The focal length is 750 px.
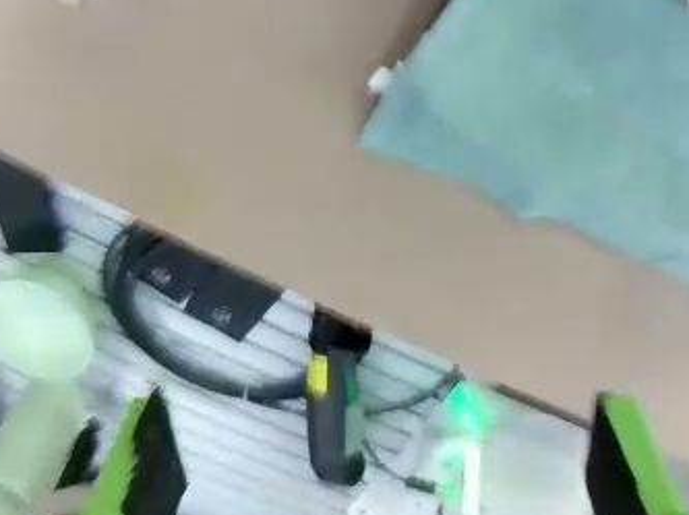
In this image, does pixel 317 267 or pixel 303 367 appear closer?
pixel 317 267

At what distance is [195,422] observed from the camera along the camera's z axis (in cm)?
75.4

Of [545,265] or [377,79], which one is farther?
[545,265]

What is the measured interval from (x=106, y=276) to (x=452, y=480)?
0.37m

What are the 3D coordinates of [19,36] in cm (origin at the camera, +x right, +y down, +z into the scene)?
(-18.3, -12.0, 38.0)

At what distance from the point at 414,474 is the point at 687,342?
0.34m

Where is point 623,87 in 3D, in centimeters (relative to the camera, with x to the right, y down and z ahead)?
(14.1, -8.5, 35.5)

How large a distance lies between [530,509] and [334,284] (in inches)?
12.77

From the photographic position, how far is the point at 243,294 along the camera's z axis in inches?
24.93

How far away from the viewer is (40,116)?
1.340ft

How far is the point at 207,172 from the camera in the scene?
419 mm

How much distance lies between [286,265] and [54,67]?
0.18 metres

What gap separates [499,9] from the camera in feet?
1.10

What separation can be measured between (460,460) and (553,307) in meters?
0.29

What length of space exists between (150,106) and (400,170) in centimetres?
14.3

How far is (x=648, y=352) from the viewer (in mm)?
464

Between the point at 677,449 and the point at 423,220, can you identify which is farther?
the point at 677,449

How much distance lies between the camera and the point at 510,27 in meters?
0.34

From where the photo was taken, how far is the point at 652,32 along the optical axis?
13.27 inches

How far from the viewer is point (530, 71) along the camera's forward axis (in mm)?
352

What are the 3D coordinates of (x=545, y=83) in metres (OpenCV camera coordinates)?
(0.099, -0.085, 0.356)

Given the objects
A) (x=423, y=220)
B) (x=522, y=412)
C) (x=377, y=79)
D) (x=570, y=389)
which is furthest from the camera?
(x=522, y=412)

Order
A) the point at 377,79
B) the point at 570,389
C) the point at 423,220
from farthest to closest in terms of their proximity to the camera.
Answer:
the point at 570,389
the point at 423,220
the point at 377,79
